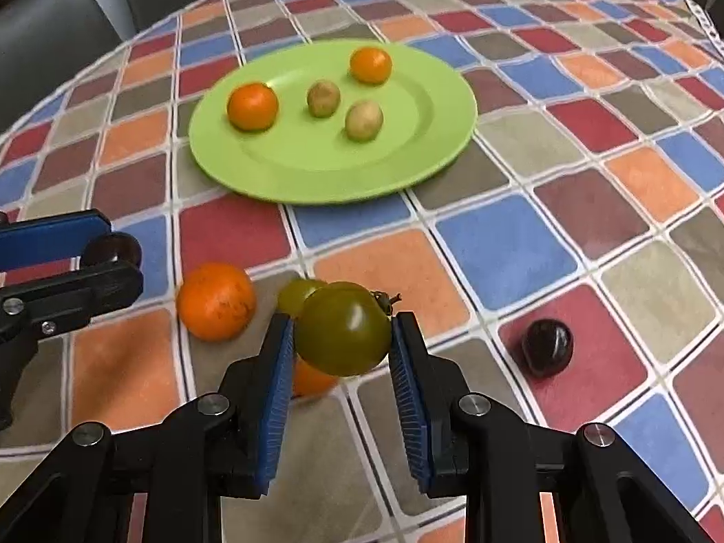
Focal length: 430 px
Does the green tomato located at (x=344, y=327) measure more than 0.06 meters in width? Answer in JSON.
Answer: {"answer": false}
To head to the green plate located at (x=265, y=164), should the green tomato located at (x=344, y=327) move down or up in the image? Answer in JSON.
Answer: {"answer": "up"}
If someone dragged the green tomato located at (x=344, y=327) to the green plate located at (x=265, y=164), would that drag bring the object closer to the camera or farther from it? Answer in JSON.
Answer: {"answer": "farther"}
